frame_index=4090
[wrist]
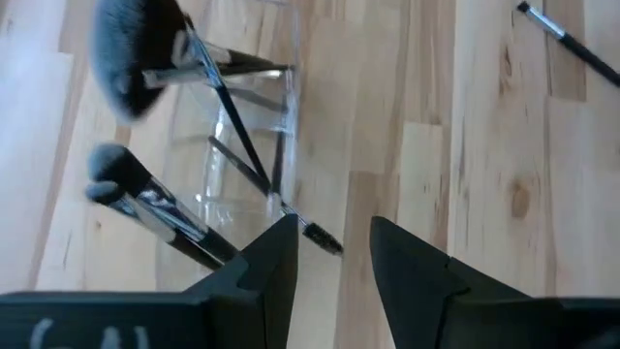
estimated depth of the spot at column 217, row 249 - 7.4 inches
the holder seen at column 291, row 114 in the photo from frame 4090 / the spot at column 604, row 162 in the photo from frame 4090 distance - 11.4 inches
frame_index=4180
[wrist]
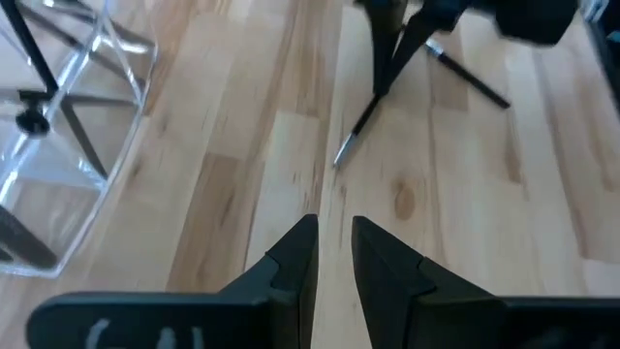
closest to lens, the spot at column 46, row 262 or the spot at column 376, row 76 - the spot at column 46, row 262
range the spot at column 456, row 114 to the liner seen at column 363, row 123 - 3.8 inches
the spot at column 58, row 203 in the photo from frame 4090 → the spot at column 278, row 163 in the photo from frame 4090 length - 6.7 inches
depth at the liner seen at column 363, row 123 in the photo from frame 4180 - 10.3 inches
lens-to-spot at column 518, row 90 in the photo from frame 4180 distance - 12.6 inches
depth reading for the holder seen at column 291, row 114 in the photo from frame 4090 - 10.4 inches
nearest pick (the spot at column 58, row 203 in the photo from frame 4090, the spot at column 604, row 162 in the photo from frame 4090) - the spot at column 58, row 203 in the photo from frame 4090
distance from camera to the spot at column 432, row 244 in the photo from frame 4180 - 9.2 inches
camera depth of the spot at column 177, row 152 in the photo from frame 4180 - 8.7 inches
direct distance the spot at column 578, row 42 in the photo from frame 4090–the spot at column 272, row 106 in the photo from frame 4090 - 11.9 inches
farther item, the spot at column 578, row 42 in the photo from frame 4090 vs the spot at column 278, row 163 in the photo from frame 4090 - the spot at column 578, row 42 in the photo from frame 4090
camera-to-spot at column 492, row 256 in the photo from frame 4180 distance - 9.4 inches
